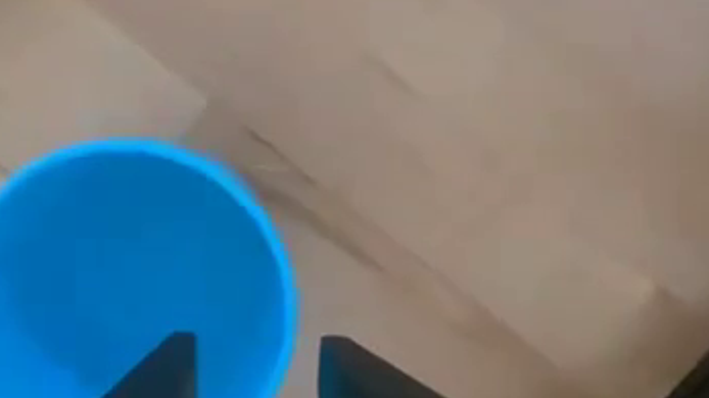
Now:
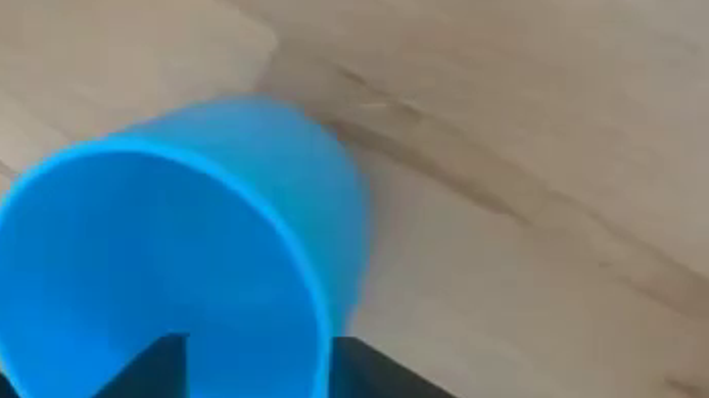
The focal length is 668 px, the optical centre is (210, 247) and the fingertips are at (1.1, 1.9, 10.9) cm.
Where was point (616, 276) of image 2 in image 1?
[448, 322]
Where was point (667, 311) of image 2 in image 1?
[478, 350]
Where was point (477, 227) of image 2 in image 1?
[354, 278]
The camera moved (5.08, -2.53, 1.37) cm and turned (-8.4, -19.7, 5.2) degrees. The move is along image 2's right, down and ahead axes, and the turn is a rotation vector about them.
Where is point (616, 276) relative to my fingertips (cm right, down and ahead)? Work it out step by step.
In image 1: (448, 322)
Lens distortion: small
Without the rotation = (448, 322) rotated by (8.4, 19.7, -5.2) degrees = (758, 190)
Disparity in x = 758 - 616 = 142 px
Pixels from centre = 758 - 210 = 548 px
Depth = (focal length × move right - pixels from centre × move ahead) / disparity = (668 × 5.08 - 548 × 1.37) / 142 = (3393.44 - 750.76) / 142 = 2642.68 / 142 = 18.6 cm
Right of the camera = (x - centre x) × depth / focal length = (616 - 210) × 18.6 / 668 = 11.3 cm
Down from the camera = (y - centre y) × depth / focal length = (276 - 247) × 18.6 / 668 = 0.8 cm
From the fingertips = (right, down, depth) - fingertips = (11.3, 0.8, 18.6) - (1.1, 1.9, 10.9) = (10.2, -1.1, 7.7) cm
Between the fingers? no
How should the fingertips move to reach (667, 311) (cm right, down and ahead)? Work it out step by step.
In image 1: (478, 350)
Lens distortion: small
Without the rotation = (478, 350) rotated by (8.4, 19.7, -5.2) degrees = (803, 221)
Disparity in x = 803 - 667 = 136 px
Pixels from centre = 803 - 210 = 593 px
Depth = (focal length × move right - pixels from centre × move ahead) / disparity = (668 × 5.08 - 593 × 1.37) / 136 = (3393.44 - 812.41) / 136 = 2581.03 / 136 = 19.0 cm
Right of the camera = (x - centre x) × depth / focal length = (667 - 210) × 19.0 / 668 = 13.0 cm
Down from the camera = (y - centre y) × depth / focal length = (311 - 247) × 19.0 / 668 = 1.8 cm
From the fingertips = (right, down, depth) - fingertips = (13.0, 1.8, 19.0) - (1.1, 1.9, 10.9) = (11.9, -0.1, 8.1) cm
Between the fingers? no
